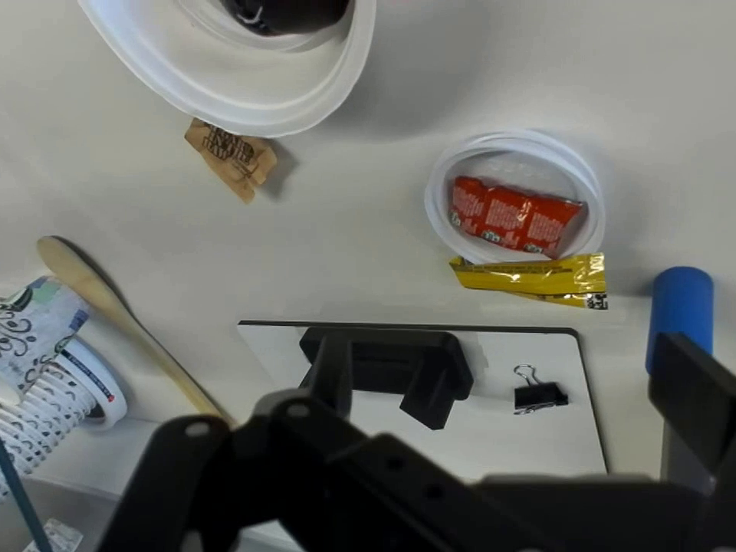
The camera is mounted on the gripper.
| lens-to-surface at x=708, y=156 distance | 25.0 centimeters |
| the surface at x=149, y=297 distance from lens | 56.4 centimeters |
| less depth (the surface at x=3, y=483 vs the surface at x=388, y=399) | The surface at x=388, y=399 |
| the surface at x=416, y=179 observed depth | 32.5 centimeters |
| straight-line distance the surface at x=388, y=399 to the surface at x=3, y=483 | 45.1 centimeters |
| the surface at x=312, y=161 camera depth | 35.0 centimeters |
